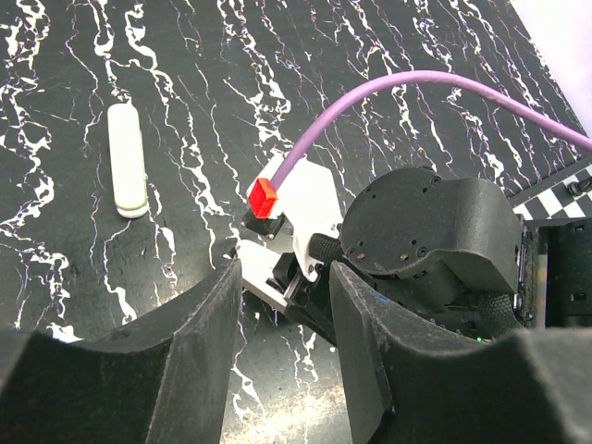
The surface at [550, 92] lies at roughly 26.3 inches from the camera.
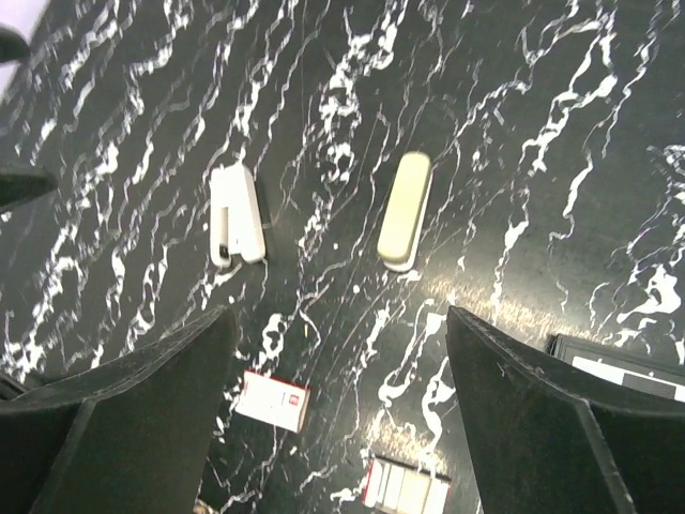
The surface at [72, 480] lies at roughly 2.5 inches from the camera.
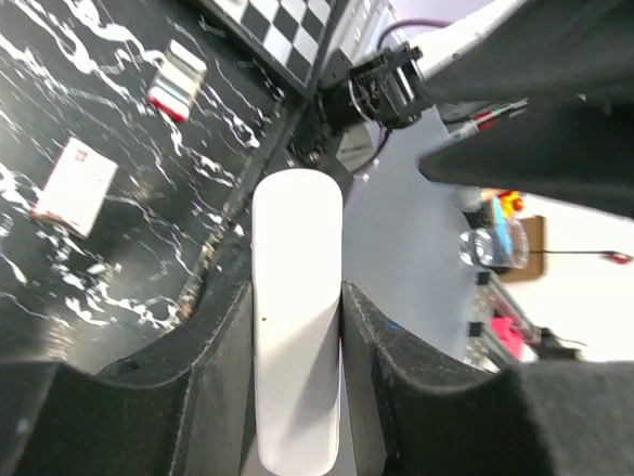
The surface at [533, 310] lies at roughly 93.9 inches from the camera.
